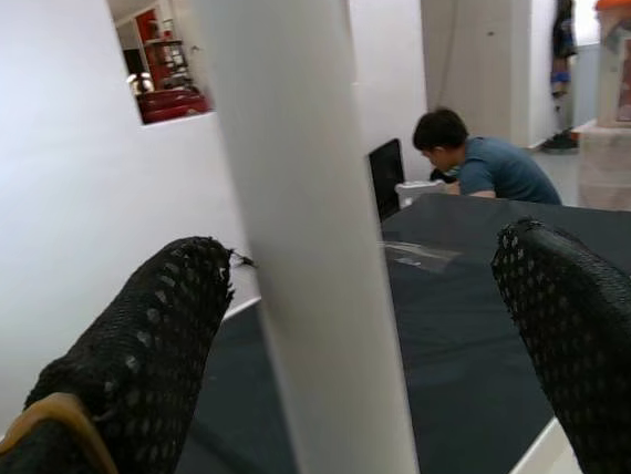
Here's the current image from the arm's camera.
**Estimate how far from the lens the leg located at [302, 219] is. [millimetres] A rough figure will do. Format: JSON**
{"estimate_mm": 90}

**ok so the spot at [560, 420] and the spot at [433, 209], which one is further away from the camera in this shot
Format: JSON**
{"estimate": "spot at [433, 209]"}

**How far from the camera would you say the spot at [536, 263] is, in millimetres? A rough figure will do. Format: JSON**
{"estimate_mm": 80}

